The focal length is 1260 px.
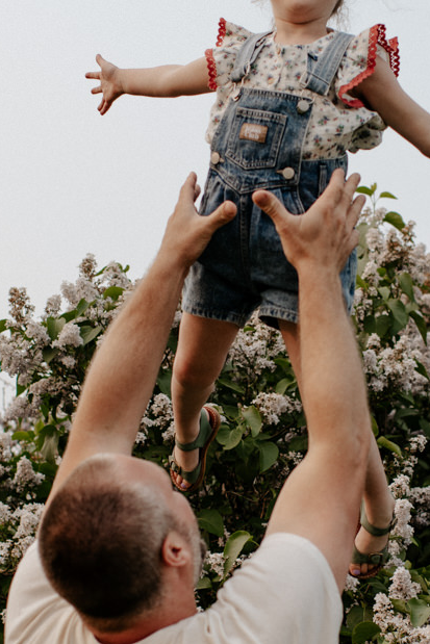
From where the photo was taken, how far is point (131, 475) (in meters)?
2.15

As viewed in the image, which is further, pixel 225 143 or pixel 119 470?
pixel 225 143

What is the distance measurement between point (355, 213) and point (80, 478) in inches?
36.7

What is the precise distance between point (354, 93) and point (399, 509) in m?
1.55

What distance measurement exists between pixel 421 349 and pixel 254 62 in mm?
2637

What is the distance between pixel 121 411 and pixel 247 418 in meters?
1.85

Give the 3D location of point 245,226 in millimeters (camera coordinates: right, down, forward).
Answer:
(72, -226, 3006)

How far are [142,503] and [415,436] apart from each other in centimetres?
281

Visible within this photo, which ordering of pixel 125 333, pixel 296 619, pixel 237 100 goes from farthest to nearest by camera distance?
pixel 237 100, pixel 125 333, pixel 296 619

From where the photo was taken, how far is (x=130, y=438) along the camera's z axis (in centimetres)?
257

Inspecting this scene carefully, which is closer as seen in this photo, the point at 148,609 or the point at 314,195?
the point at 148,609

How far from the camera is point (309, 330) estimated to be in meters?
2.33

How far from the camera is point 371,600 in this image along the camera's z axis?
4.00 m

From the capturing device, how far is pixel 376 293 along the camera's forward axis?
5.37m

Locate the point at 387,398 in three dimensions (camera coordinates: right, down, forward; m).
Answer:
(0.70, 0.31, 5.07)

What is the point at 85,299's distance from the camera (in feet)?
15.3

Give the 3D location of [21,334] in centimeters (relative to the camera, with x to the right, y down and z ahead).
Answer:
(-69, 5, 452)

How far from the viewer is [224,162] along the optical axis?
302 centimetres

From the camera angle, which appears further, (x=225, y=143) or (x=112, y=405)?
(x=225, y=143)

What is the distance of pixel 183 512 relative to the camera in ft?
7.20

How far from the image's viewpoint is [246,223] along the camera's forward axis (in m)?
3.00

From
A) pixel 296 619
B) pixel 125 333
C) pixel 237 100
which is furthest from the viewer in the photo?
pixel 237 100

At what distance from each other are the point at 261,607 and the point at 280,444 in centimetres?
259
